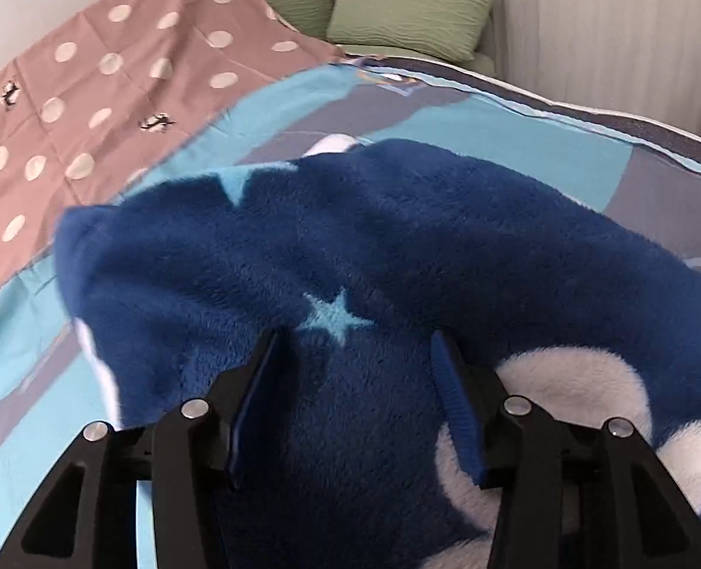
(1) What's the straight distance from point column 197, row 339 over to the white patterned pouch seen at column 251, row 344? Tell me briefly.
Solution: I don't see a white patterned pouch.
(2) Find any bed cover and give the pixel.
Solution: column 484, row 113
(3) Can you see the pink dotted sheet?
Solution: yes
